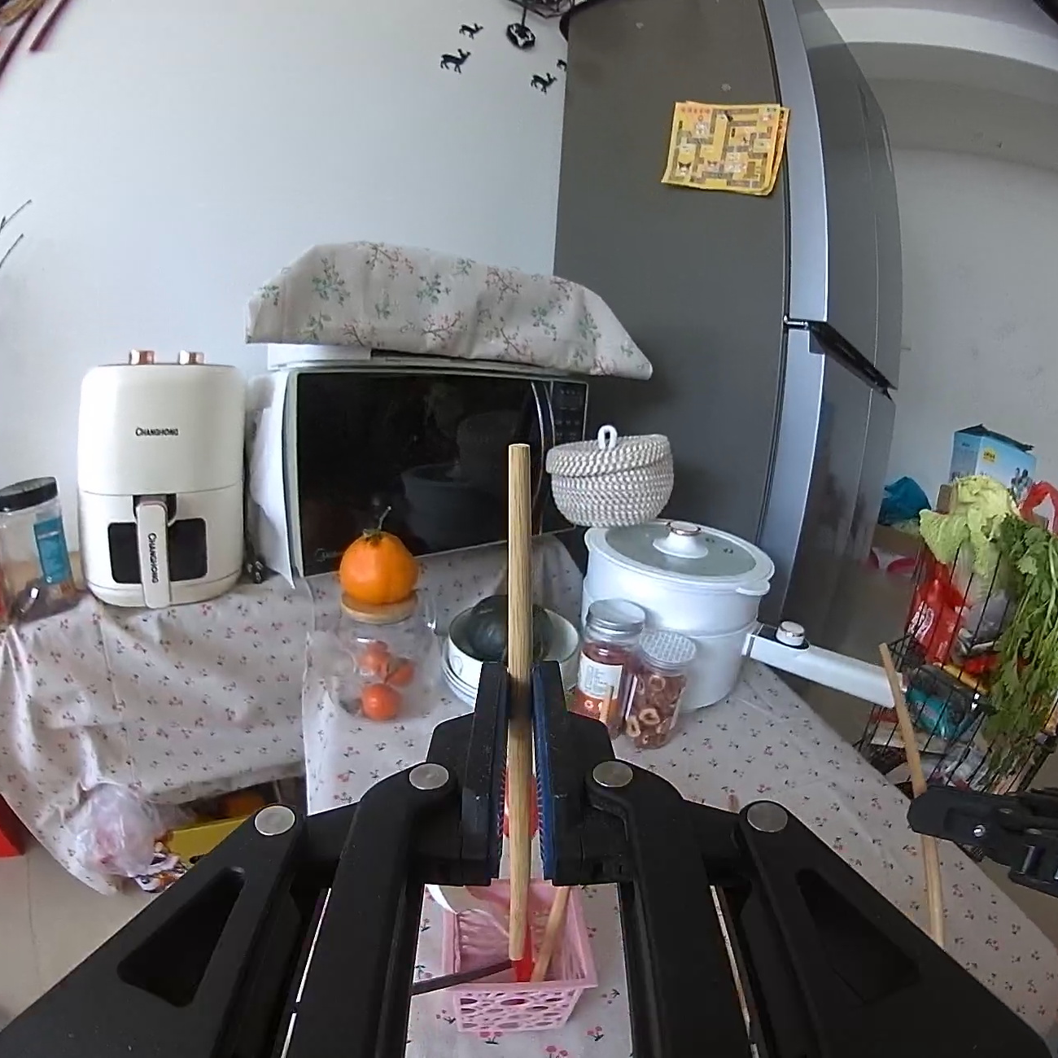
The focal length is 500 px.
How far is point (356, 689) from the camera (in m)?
0.508
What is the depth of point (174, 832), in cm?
46.3
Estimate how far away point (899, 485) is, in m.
2.154
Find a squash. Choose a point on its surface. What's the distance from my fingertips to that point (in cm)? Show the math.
Where the fingertips would meet: pixel (520, 679), depth: about 13.1 cm
Squash: pixel (380, 570), depth: about 48.5 cm
Ahead = object depth - fingertip depth = 48.5 - 13.1 = 35.4 cm
Right of the fingertips: about -14.1 cm
Down from the fingertips: about -1.3 cm
Straight-line distance = sqrt(ahead^2 + right^2 + down^2) = sqrt(35.4^2 + (-14.1)^2 + (-1.3)^2) = 38.1 cm
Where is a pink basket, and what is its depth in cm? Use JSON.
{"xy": [570, 968], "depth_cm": 21.2}
